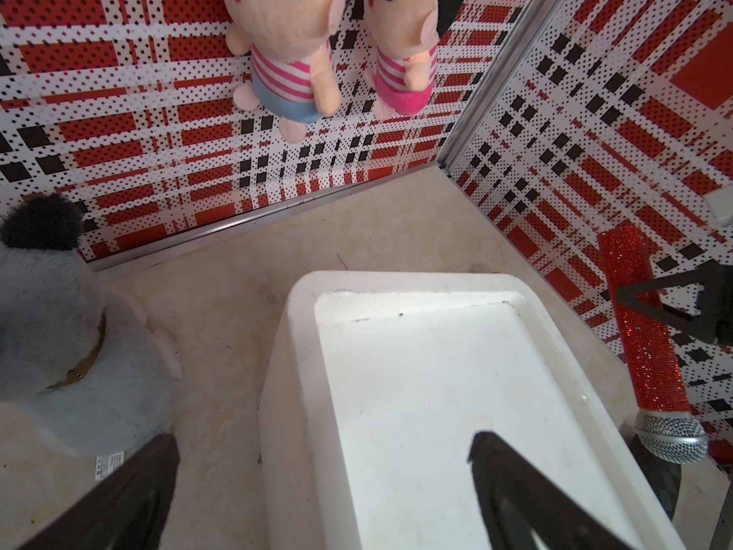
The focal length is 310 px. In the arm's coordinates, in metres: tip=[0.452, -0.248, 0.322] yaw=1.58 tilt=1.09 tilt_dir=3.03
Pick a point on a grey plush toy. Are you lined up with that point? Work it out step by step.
Grey plush toy: at (4, 323)
Where the gripper would land if lowered straight down: (307, 459)
Error right in the image ≈ -0.174 m
Error up in the image ≈ 0.072 m
Image right, in the arm's axes = (cos(yaw), sin(yaw)) = (cos(1.58), sin(1.58)) = (-0.009, 1.000)
Image up, in the arm's axes = (-sin(yaw), cos(yaw)) = (-1.000, -0.009)
Move = error right * image right + error up * image up = -0.174 * (-0.009, 1.000) + 0.072 * (-1.000, -0.009) = (-0.070, -0.175) m
Goal = tip + move = (0.452, -0.248) + (-0.070, -0.175) = (0.382, -0.423) m
Length of the move = sqrt((-0.070)^2 + (-0.175)^2) = 0.188 m
Lined up (within 0.02 m)? 0.188 >= 0.02, so no
